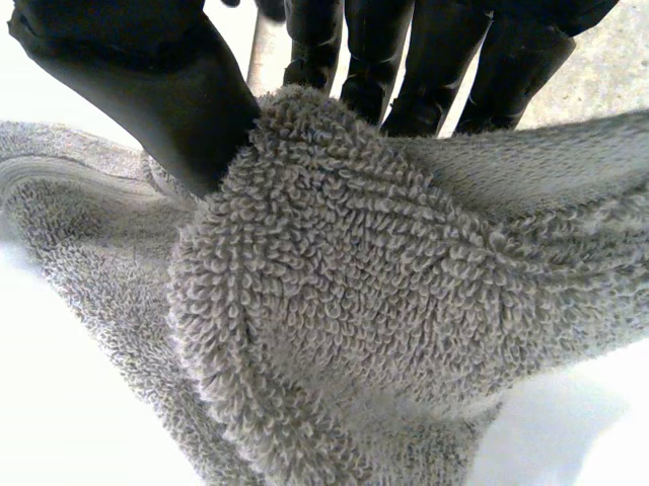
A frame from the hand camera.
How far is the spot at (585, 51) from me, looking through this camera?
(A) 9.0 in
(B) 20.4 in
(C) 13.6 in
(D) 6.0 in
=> (B)
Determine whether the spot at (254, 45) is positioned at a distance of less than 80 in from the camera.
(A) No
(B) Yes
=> (B)
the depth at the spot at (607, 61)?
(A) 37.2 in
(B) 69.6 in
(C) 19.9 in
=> (C)
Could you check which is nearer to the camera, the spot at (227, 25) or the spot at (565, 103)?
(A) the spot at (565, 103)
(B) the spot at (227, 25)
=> (A)
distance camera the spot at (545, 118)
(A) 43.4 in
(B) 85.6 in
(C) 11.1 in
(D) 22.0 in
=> (D)
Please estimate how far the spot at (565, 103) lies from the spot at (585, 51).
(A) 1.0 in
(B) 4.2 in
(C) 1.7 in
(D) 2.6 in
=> (D)
